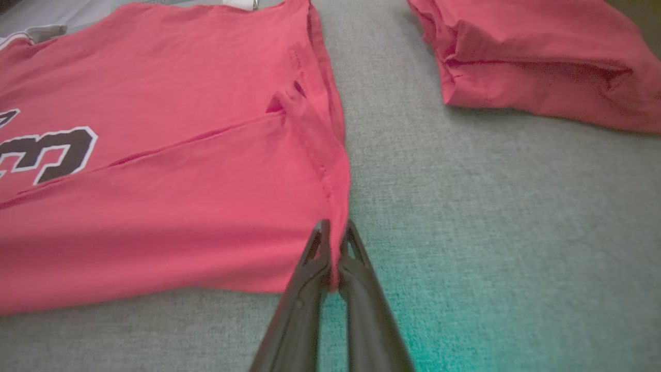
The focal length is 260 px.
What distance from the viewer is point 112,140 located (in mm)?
143

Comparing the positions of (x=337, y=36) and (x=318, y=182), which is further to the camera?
(x=337, y=36)

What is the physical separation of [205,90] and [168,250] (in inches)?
4.13

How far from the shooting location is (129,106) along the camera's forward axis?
0.511ft

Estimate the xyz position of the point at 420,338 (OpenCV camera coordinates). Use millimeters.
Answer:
(33, 49, 93)

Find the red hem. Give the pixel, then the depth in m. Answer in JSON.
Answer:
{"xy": [314, 155], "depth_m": 0.122}

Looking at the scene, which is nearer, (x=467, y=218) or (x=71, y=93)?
(x=467, y=218)

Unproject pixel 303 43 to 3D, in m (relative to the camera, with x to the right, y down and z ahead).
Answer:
(-0.018, -0.106, 0.164)

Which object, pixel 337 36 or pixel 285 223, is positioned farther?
pixel 337 36

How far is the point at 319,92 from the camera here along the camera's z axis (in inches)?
5.76

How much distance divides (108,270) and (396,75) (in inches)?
7.33

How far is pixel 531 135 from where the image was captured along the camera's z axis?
136mm

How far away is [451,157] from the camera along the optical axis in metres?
0.129

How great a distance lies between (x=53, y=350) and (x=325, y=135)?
14.8 cm

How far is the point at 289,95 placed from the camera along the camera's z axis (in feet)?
0.441

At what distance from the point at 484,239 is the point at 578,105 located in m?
0.102

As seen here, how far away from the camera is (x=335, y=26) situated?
0.199 meters

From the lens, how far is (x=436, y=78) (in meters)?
0.160
